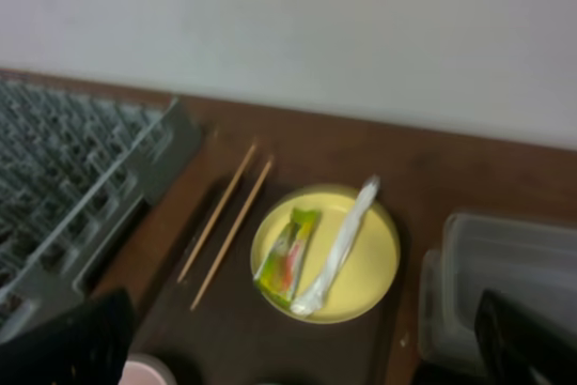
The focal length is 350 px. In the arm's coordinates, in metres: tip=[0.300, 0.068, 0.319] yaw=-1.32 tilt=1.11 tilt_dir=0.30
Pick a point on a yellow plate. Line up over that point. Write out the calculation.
Yellow plate: at (365, 274)
Where the gripper would land: below the image
Offset right in the image ≈ 0.049 m
Offset up in the image ≈ 0.161 m
Image right, in the arm's axes = (cos(yaw), sin(yaw)) = (cos(-1.32), sin(-1.32)) = (0.248, -0.969)
Image up, in the arm's axes = (-sin(yaw), cos(yaw)) = (0.969, 0.248)
Move = offset right * image right + offset up * image up = 0.049 * (0.248, -0.969) + 0.161 * (0.969, 0.248) = (0.168, -0.008) m
Target = tip + move = (0.300, 0.068) + (0.168, -0.008) = (0.468, 0.060) m
Distance to move = sqrt(0.168^2 + (-0.008)^2) = 0.168 m
Already lined up (within 0.02 m)? 0.168 >= 0.02, so no
